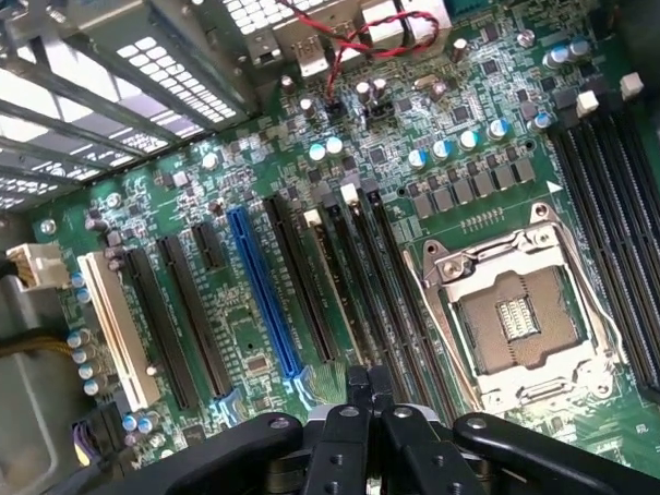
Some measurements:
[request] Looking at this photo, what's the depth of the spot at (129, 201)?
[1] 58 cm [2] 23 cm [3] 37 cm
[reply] 2
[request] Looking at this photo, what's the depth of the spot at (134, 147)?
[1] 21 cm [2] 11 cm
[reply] 1
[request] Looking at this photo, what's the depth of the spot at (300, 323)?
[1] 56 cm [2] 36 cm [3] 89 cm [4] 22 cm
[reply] 4
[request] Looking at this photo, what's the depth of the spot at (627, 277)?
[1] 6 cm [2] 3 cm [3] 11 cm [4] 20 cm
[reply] 4
